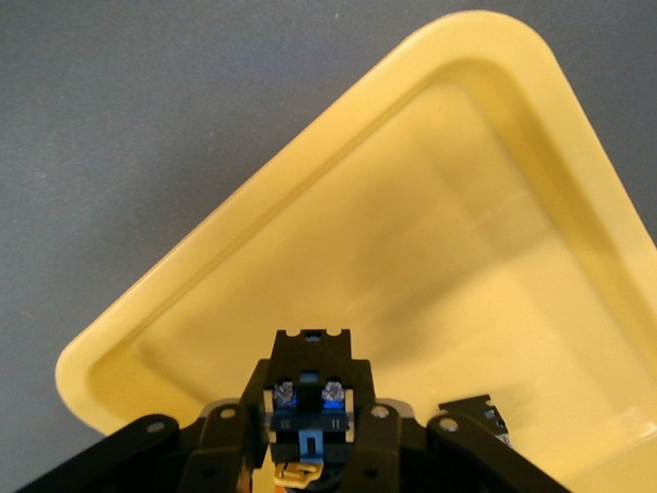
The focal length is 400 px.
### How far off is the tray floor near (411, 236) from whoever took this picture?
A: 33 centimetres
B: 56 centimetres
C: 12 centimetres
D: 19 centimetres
D: 19 centimetres

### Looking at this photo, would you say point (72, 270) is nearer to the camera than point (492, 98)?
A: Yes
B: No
B: No

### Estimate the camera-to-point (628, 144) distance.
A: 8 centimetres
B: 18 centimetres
B: 18 centimetres

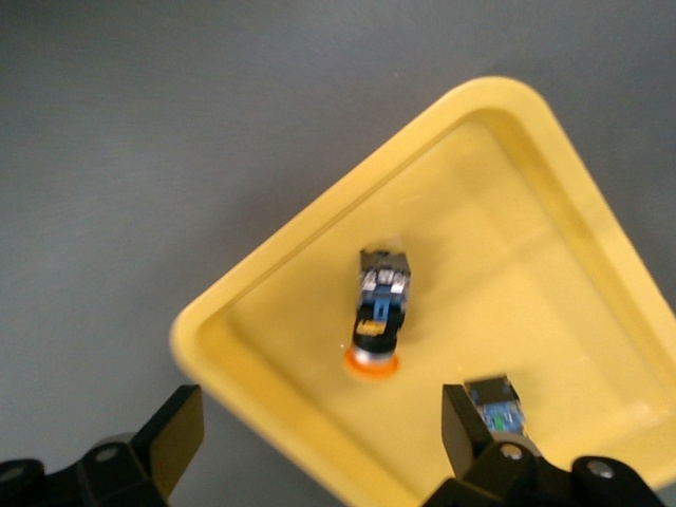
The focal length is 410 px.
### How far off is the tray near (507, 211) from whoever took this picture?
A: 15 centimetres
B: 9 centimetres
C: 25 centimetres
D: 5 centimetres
C: 25 centimetres

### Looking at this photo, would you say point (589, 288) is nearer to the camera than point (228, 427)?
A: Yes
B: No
A: Yes

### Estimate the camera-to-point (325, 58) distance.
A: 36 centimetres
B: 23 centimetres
B: 23 centimetres

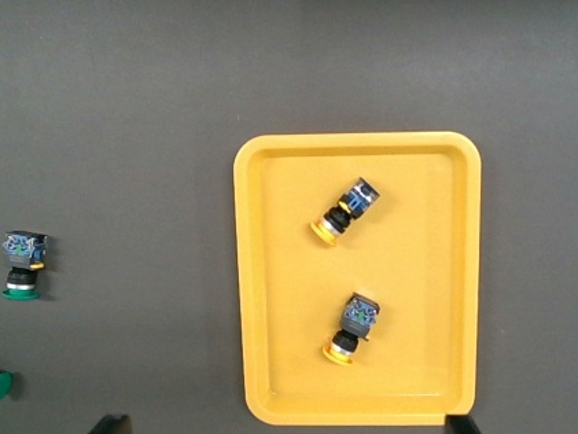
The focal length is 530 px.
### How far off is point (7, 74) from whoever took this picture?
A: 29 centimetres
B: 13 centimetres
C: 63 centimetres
C: 63 centimetres

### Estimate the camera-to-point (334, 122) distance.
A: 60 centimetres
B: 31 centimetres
A: 60 centimetres

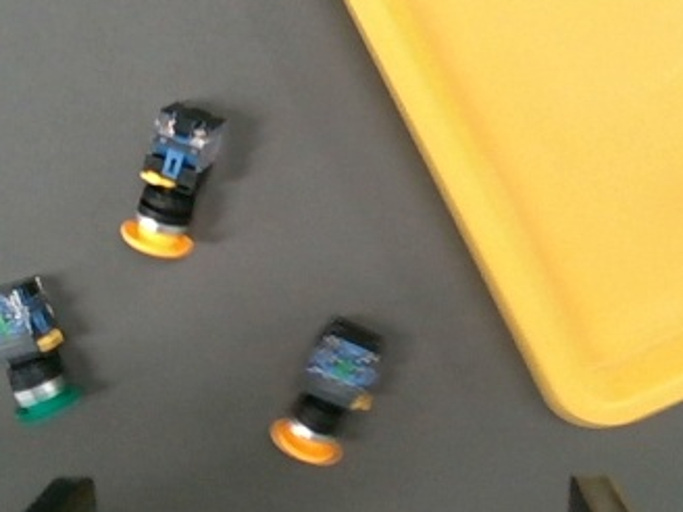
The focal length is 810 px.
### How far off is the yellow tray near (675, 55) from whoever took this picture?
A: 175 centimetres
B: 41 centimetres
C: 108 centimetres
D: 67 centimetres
B: 41 centimetres

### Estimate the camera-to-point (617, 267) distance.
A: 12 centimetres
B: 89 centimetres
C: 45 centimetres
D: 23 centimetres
C: 45 centimetres

